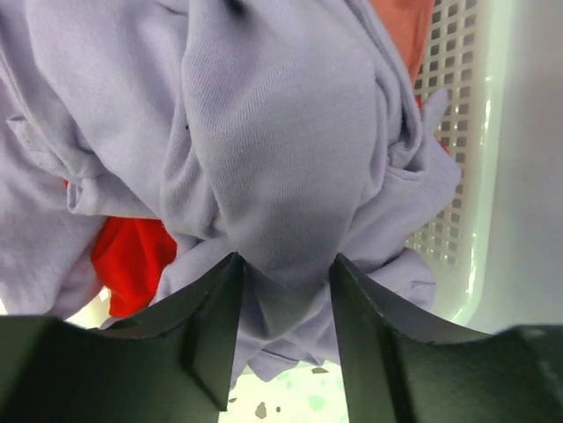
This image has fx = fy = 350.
<question>Do you know how far the fingertips are from the lavender cloth seen at (308, 159)?
A) 7.7 centimeters B) 3.7 centimeters C) 2.6 centimeters D) 5.3 centimeters</question>
<answer>D</answer>
